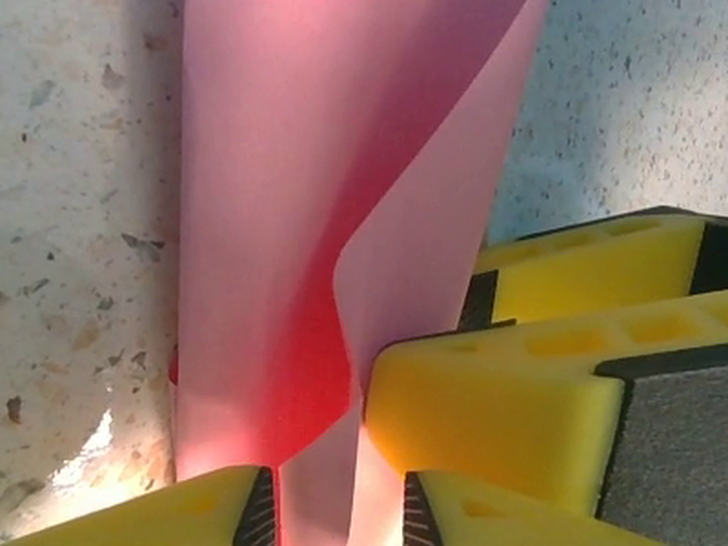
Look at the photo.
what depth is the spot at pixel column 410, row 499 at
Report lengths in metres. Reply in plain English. The spot at pixel column 410, row 499 is at a depth of 0.089 metres.
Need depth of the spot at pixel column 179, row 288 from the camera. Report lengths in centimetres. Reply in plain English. The estimated depth of the spot at pixel column 179, row 288 from the camera is 10.1 centimetres.
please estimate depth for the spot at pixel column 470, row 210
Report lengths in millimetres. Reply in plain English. Along the camera's viewing axis, the spot at pixel column 470, row 210 is 116 millimetres out.
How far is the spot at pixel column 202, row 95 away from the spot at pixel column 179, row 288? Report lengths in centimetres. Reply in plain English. The real-world distance between the spot at pixel column 202, row 95 and the spot at pixel column 179, row 288 is approximately 2.8 centimetres.
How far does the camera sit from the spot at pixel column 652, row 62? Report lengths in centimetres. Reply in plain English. The camera is separated from the spot at pixel column 652, row 62 by 20.5 centimetres.
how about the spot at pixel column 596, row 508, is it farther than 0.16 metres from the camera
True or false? False
